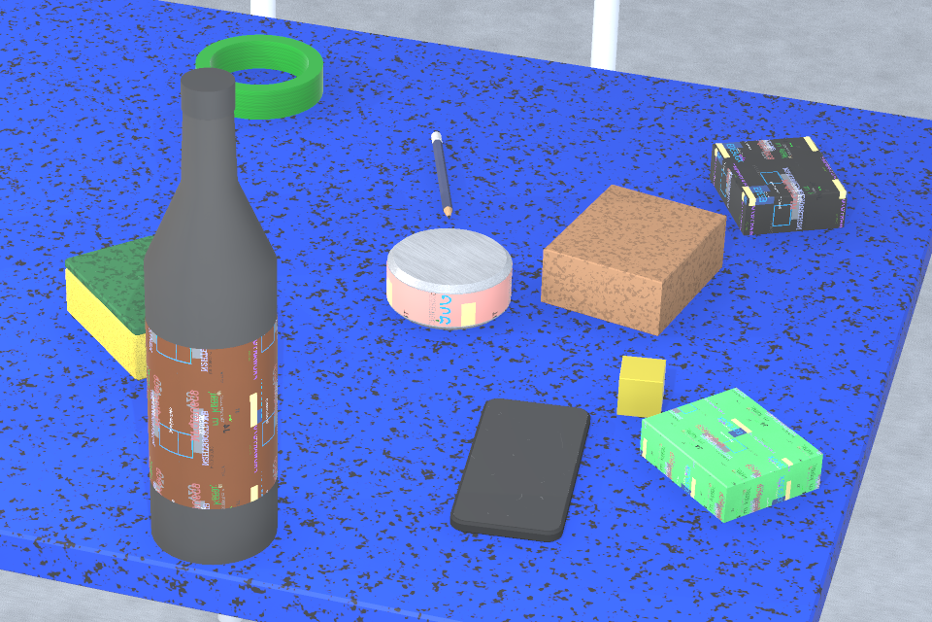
Operator: Find the distance between the can at pixel column 449, row 279 and the camera. Answer in a sentence.
Robot: The distance between the lens and the can at pixel column 449, row 279 is 6.5ft.
Operator: what's the real distance the point at column 734, row 196 to the can at pixel column 449, row 279
Answer in a sentence.
Robot: Taking depth into account, the point at column 734, row 196 and the can at pixel column 449, row 279 are 0.9ft apart.
Operator: What's the camera depth reading for the block at pixel column 641, row 387? Answer in a sentence.
Robot: The z-distance from the camera to the block at pixel column 641, row 387 is 6.2ft.
Operator: In this picture, how far from the camera is the point at column 734, row 196? Answer in a sentence.
Robot: The range from the camera to the point at column 734, row 196 is 7.0ft.
Operator: Estimate the distance that separates the block at pixel column 641, row 387 and the point at column 529, row 593. Answer in a sentence.
Robot: The direct distance between the block at pixel column 641, row 387 and the point at column 529, row 593 works out to 0.7ft.
Operator: what depth is the phone at pixel column 521, row 470 at
Answer in a sentence.
Robot: The distance from the camera to the phone at pixel column 521, row 470 comes out to 6.0ft.
